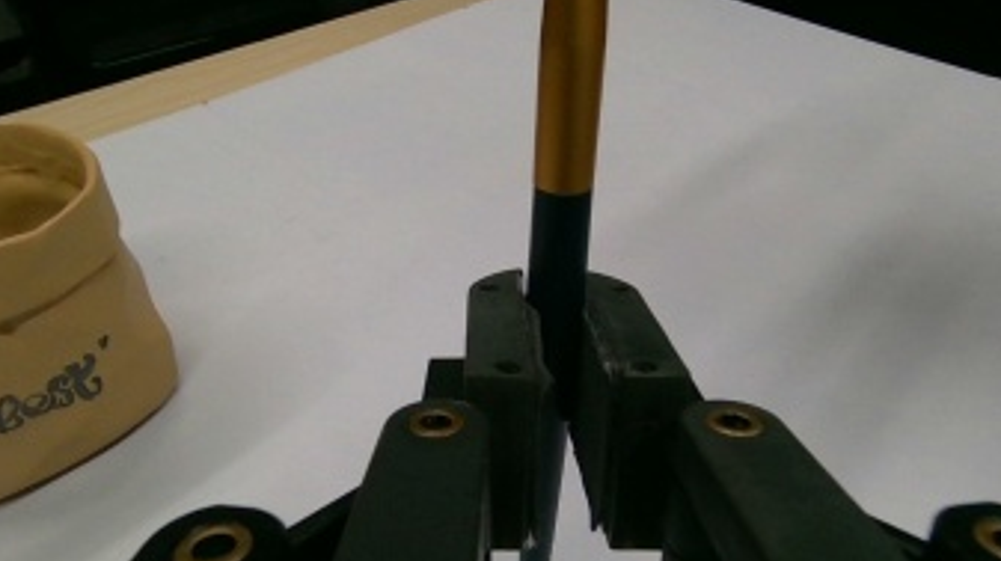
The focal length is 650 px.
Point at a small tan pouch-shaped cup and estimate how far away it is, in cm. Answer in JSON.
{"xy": [25, 366], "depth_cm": 16.0}
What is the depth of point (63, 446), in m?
0.180
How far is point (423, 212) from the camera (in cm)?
28.9
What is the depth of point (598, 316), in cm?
9.5
